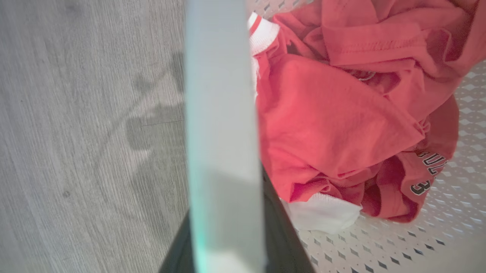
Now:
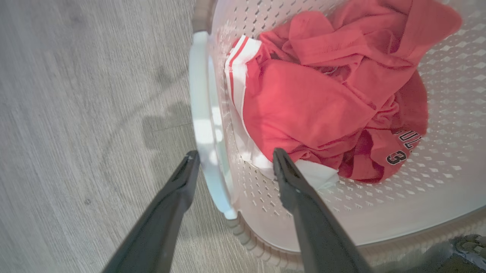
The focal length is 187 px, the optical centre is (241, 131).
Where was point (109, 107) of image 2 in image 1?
[98, 99]
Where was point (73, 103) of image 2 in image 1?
[60, 91]
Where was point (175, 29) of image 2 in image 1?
[172, 29]
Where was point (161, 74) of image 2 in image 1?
[155, 71]
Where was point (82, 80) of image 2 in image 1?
[72, 69]
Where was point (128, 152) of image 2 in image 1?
[115, 145]
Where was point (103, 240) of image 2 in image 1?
[79, 235]
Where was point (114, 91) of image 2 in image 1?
[105, 83]
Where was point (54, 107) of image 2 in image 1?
[39, 93]
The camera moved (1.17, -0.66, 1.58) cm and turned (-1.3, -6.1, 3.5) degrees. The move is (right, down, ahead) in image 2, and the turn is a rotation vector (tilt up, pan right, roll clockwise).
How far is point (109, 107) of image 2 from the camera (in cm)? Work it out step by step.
In image 1: (98, 99)
Lens distortion: small
Corrected for the turn = (98, 99) rotated by (1.3, 6.1, -3.5) degrees = (125, 105)
Disparity in x = 125 - 109 = 16 px
Pixels from centre = 125 - 241 = -116 px
Depth = (focal length · move right - pixels from centre · move ahead) / disparity = (187 · 1.17 - (-116) · 1.58) / 16 = (218.79 - (-183.28)) / 16 = 402.07 / 16 = 25.1 cm
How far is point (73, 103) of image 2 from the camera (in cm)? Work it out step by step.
In image 1: (60, 91)
Lens distortion: too large to triangulate
Depth ≈ 25.1 cm
